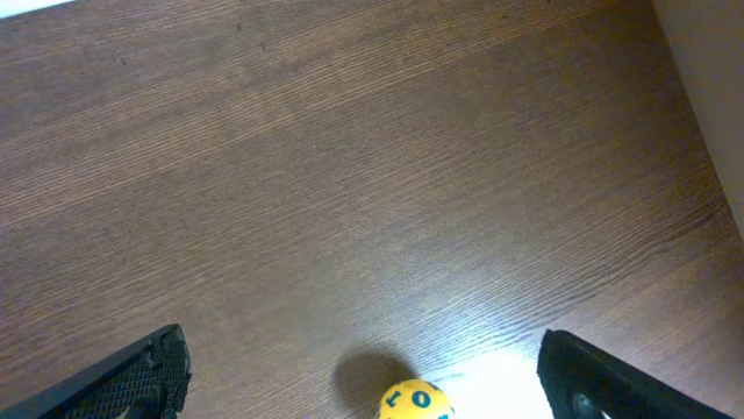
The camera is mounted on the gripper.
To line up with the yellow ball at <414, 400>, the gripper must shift right.
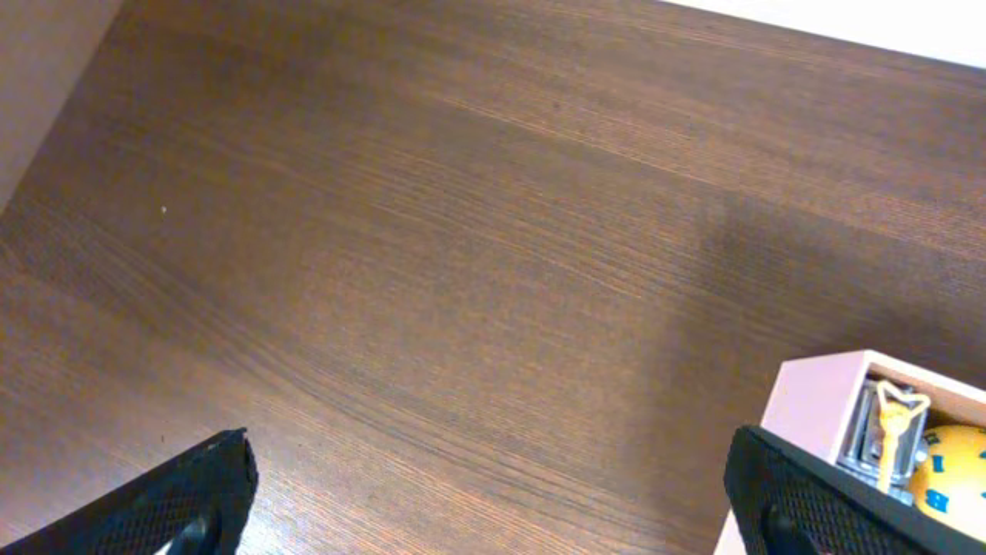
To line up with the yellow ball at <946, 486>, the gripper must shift right.
